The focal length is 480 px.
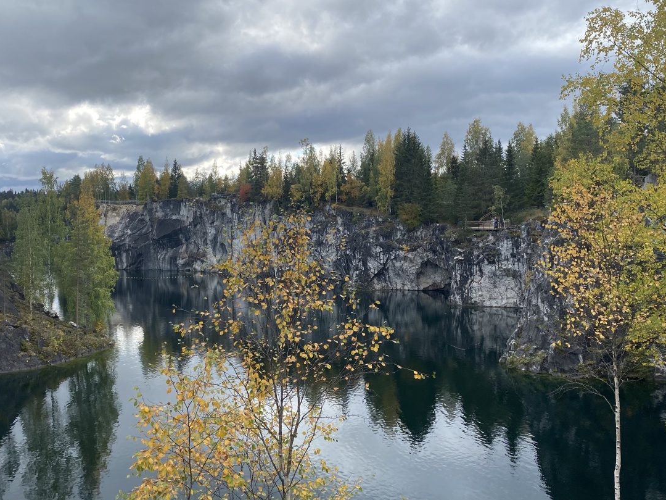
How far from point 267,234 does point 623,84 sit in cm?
1193

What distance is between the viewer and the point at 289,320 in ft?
30.9

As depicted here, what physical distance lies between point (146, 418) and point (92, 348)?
50905 mm

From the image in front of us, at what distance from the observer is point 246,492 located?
9.75 meters

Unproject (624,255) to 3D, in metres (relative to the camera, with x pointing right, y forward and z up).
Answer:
(8.75, 14.75, -0.18)

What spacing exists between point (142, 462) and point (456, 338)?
57.5 m

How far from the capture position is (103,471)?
1072 inches

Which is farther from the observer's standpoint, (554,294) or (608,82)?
(554,294)

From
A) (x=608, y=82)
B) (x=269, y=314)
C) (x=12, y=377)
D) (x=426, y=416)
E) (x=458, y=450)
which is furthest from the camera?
(x=12, y=377)

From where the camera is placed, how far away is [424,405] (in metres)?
38.8

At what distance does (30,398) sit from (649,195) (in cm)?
4457

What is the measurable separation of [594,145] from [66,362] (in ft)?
245

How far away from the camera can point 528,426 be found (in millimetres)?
34792

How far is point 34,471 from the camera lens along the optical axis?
27.3 m

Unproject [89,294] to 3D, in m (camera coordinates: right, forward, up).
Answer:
(-30.41, 58.39, -5.59)

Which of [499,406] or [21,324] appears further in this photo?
[21,324]

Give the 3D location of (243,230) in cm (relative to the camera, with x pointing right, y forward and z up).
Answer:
(-172, 909, 37)

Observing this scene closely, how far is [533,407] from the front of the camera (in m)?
38.2

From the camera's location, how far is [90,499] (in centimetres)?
2436

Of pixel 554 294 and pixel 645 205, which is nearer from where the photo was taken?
pixel 645 205

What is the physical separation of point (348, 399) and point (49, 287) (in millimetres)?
42262

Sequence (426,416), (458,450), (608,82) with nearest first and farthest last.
(608,82) < (458,450) < (426,416)

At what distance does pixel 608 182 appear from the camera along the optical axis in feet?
47.2
